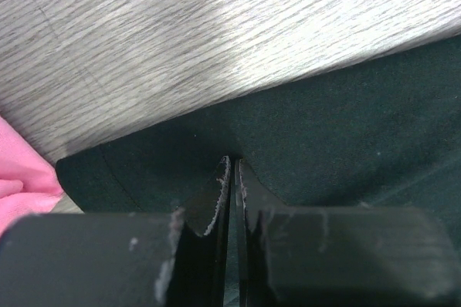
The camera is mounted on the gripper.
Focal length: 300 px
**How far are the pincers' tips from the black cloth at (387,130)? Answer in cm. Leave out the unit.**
7.4

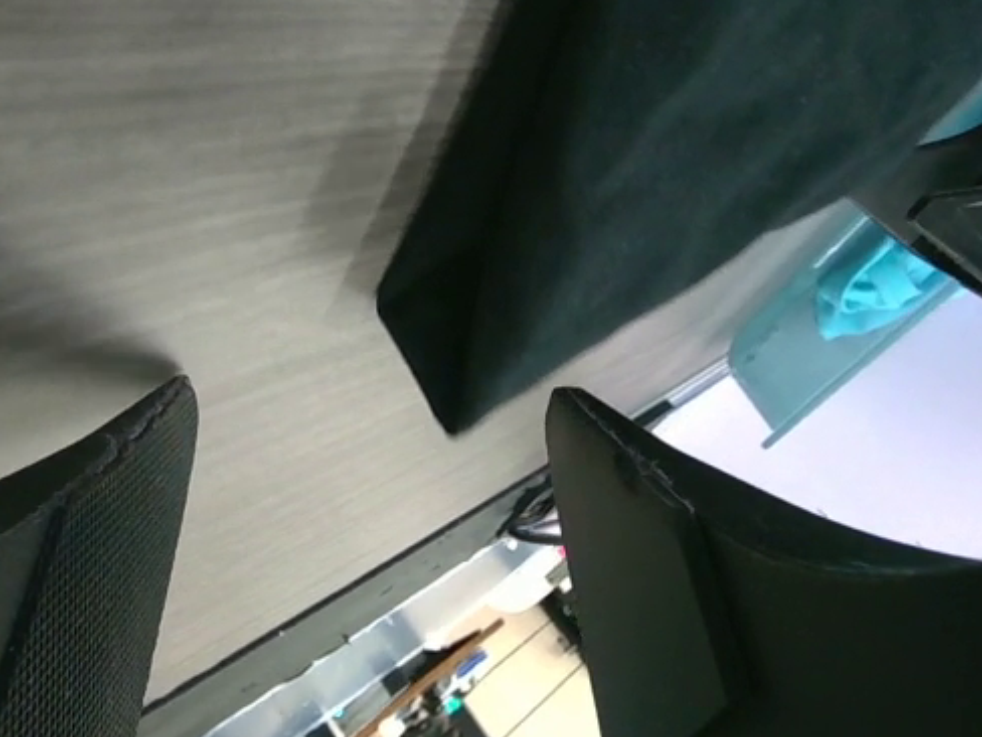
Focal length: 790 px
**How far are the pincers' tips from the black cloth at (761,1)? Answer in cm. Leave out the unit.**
9.8

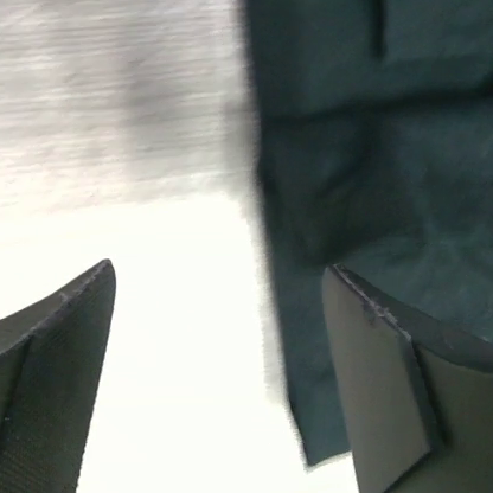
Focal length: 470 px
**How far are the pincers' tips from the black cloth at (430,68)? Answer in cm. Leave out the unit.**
11.4

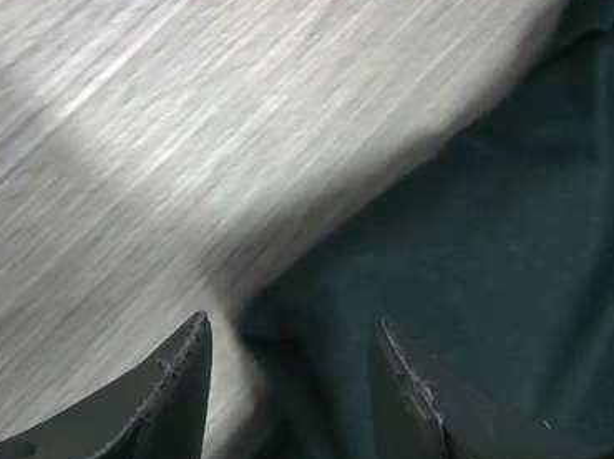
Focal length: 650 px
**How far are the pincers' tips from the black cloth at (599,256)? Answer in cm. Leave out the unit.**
13.7

